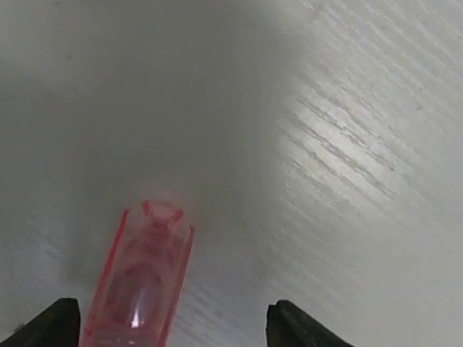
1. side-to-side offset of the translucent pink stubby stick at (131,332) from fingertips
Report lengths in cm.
left 1.2cm
